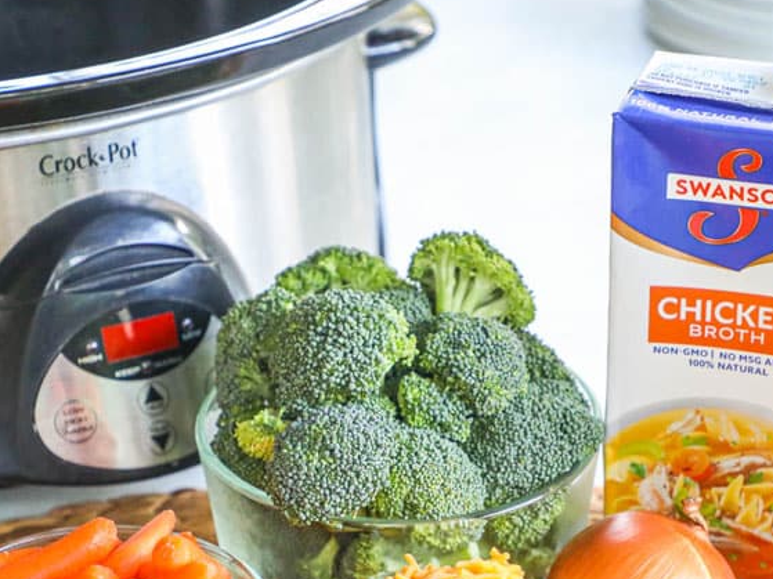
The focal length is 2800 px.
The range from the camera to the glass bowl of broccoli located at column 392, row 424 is 1124 millimetres.
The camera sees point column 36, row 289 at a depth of 1193 millimetres.
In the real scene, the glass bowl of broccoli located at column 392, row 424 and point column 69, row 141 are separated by 185 millimetres, point to point.
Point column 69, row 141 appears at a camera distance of 1168 millimetres.
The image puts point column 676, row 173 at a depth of 1093 millimetres.
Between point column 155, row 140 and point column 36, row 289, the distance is 81 millimetres.
